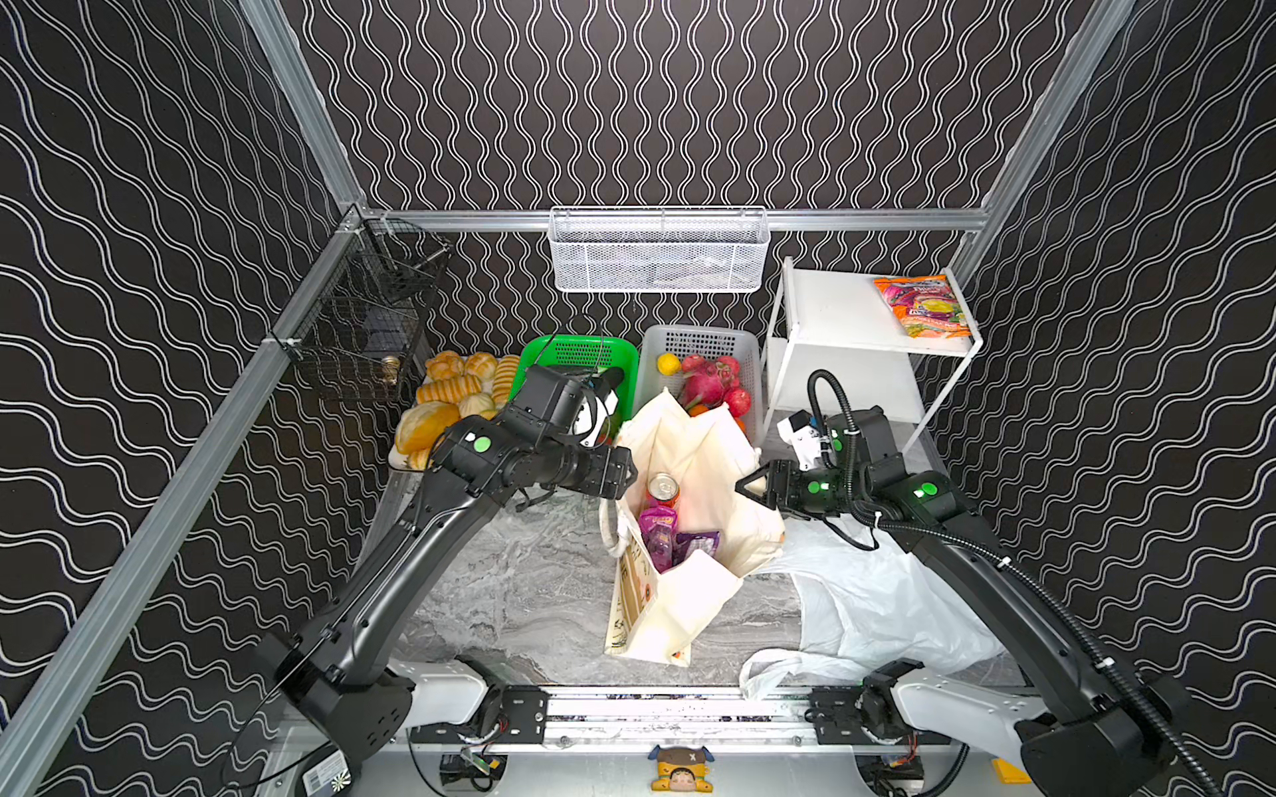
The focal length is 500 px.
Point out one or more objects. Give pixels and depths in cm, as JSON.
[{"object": "orange candy bag", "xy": [924, 307], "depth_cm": 81.1}, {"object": "yellow lemon", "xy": [668, 363], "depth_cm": 117.6}]
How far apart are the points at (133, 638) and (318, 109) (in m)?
0.780
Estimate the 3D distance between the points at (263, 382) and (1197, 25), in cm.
126.3
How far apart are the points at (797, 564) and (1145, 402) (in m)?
0.525
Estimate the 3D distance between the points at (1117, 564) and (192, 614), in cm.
120.2
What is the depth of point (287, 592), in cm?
76.7
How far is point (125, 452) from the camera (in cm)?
52.0
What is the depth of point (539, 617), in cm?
85.8
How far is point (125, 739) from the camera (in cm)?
52.1
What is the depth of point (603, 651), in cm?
81.8
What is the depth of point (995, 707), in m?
0.516
